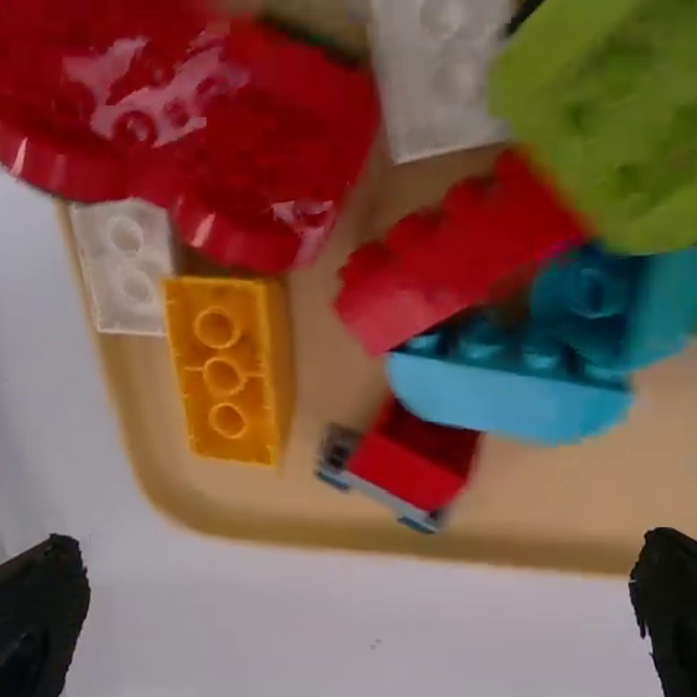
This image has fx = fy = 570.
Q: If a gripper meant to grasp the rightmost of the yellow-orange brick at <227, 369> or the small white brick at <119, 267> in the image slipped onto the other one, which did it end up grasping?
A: the small white brick
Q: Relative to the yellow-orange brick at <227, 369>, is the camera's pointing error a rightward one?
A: yes
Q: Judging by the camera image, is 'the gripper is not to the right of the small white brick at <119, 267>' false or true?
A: false
